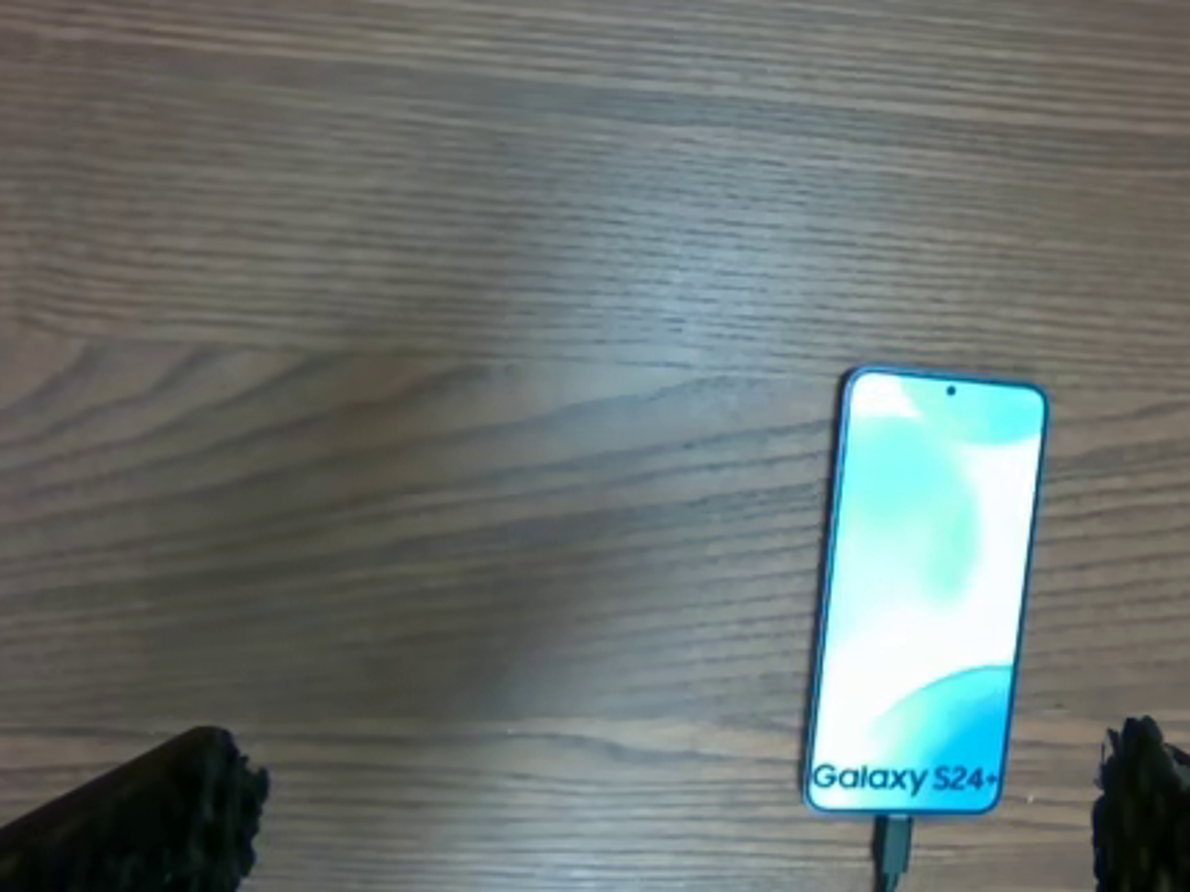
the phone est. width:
7.5 cm
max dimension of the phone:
15.7 cm
